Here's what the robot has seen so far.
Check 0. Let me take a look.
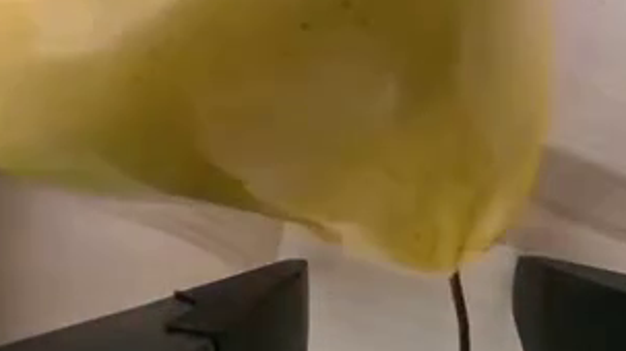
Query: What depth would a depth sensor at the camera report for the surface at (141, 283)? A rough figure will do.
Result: It's about 14 centimetres away.
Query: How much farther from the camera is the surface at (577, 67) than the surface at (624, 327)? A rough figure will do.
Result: The surface at (577, 67) is 2 centimetres farther back.
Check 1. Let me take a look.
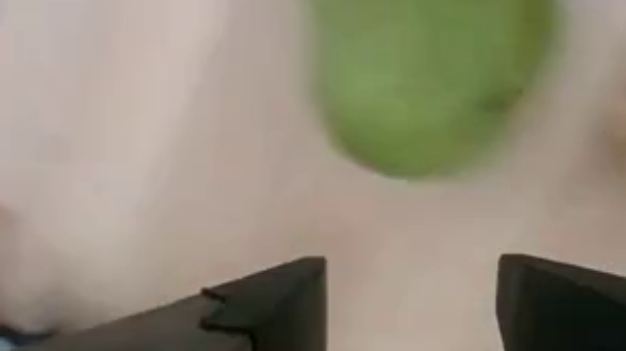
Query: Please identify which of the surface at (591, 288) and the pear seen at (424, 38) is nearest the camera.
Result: That would be the surface at (591, 288).
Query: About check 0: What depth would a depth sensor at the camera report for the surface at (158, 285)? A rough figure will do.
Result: The surface at (158, 285) sits about 14 centimetres away.
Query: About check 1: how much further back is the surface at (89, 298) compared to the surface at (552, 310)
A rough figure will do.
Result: Estimated 20 centimetres.
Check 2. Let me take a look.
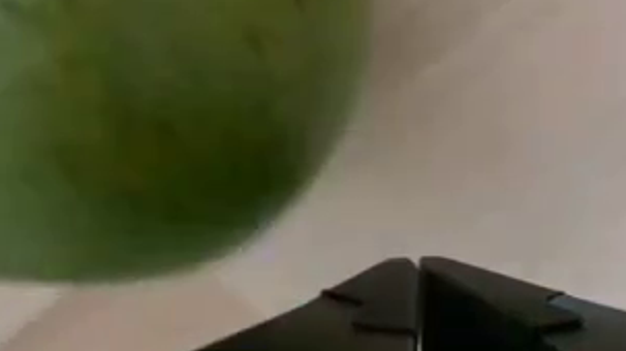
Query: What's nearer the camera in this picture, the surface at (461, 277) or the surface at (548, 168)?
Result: It looks like the surface at (461, 277) is nearer.
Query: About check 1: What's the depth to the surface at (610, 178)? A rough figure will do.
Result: The surface at (610, 178) sits about 24 centimetres away.
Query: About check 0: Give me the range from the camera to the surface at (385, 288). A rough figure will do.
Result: The camera is 12 centimetres from the surface at (385, 288).
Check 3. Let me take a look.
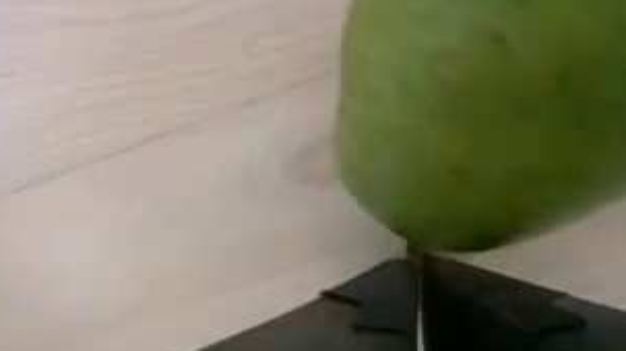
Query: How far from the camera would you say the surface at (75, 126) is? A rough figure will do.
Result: That's 13 centimetres.
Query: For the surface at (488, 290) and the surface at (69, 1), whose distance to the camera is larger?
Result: The surface at (69, 1) is further away.
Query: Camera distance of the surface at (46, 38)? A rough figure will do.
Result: Estimated at 13 centimetres.
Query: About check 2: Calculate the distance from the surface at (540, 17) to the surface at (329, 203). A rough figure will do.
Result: I get 6 centimetres.
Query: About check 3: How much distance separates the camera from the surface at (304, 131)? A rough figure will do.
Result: Depth: 12 centimetres.
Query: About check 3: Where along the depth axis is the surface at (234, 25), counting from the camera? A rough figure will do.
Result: Somewhere near 12 centimetres.
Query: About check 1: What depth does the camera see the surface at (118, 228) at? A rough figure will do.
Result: I'd say 28 centimetres.
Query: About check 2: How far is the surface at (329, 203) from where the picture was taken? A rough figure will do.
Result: Close to 14 centimetres.
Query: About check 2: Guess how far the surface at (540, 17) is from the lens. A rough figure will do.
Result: The depth is 12 centimetres.
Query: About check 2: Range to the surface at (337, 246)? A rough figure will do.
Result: The depth is 15 centimetres.
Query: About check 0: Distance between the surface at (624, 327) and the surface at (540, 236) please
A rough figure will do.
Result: About 3 centimetres, straight-line.
